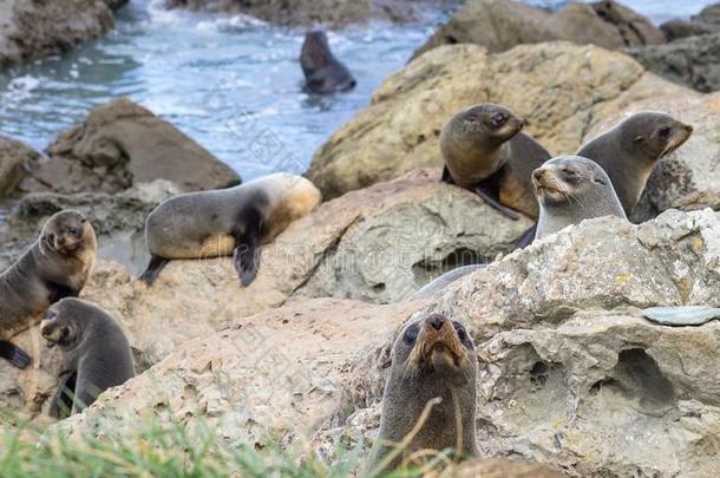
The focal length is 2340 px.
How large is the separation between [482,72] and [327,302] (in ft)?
29.9

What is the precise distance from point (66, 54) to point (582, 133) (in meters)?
21.0

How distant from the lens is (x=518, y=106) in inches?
803

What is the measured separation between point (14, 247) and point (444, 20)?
84.0 feet

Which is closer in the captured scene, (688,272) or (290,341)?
(688,272)

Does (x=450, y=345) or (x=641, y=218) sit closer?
(x=450, y=345)

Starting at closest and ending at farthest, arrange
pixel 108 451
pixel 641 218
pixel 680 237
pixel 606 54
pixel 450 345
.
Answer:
pixel 108 451
pixel 450 345
pixel 680 237
pixel 641 218
pixel 606 54

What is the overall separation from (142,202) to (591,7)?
15102 millimetres

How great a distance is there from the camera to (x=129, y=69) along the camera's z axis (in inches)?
1513

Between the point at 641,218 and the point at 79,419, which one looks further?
the point at 641,218

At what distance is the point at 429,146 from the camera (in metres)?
20.9

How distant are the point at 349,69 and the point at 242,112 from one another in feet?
17.5

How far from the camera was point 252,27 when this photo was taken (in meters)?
43.9

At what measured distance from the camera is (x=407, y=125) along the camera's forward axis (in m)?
21.0

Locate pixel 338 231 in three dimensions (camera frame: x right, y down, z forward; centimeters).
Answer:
(-15, -5, 1616)

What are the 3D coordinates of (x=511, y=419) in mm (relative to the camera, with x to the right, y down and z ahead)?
(531, 632, 8195)

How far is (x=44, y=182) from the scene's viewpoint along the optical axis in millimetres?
25344

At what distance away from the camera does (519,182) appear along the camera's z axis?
667 inches

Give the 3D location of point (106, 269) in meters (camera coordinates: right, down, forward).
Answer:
(-1.81, 0.22, 16.70)

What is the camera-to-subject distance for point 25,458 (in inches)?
214

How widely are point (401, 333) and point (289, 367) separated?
7.97ft

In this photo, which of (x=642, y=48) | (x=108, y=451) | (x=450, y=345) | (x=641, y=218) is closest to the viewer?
(x=108, y=451)

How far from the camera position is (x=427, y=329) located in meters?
7.31
